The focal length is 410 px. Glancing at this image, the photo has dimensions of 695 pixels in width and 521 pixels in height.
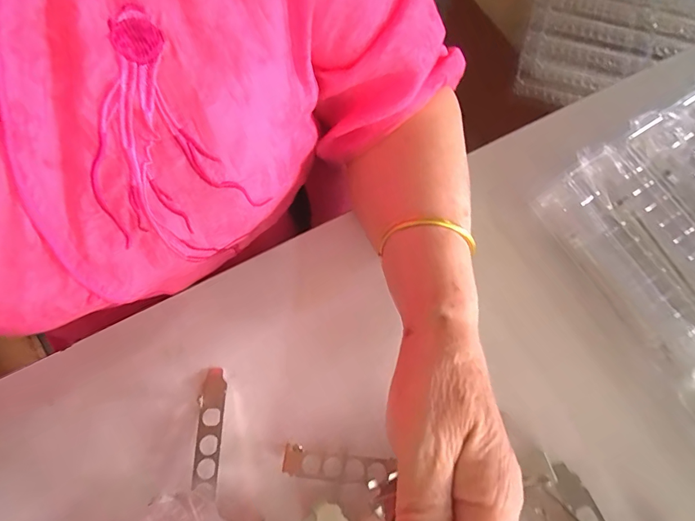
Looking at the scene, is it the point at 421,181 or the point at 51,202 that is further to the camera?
the point at 421,181

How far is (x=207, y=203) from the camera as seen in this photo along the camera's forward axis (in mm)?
236

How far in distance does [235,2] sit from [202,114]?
0.053 meters

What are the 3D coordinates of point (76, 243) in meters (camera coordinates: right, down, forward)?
(-0.147, -0.009, 0.221)

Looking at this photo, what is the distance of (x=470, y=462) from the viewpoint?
17.8 cm

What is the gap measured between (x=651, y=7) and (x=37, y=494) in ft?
3.297

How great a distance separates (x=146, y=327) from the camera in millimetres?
330

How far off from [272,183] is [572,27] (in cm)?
67.9

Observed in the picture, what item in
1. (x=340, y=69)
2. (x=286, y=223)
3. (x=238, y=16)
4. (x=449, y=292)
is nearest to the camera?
(x=238, y=16)

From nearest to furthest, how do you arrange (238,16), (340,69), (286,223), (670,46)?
(238,16) → (340,69) → (286,223) → (670,46)

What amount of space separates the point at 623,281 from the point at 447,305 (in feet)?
0.569

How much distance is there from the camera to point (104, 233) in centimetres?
22.4

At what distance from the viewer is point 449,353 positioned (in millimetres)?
208

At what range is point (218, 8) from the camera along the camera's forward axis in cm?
18.2

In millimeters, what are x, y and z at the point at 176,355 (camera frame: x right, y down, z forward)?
(-136, 76, 326)

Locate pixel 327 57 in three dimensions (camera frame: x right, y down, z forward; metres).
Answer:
(-0.013, -0.128, 0.258)

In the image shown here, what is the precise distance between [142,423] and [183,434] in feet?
0.115

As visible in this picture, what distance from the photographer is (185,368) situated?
1.061 ft

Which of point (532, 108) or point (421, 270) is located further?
point (532, 108)

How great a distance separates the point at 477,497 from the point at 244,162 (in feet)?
0.659

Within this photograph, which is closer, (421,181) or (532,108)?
(421,181)

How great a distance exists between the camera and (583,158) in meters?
0.316

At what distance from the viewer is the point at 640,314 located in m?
0.306
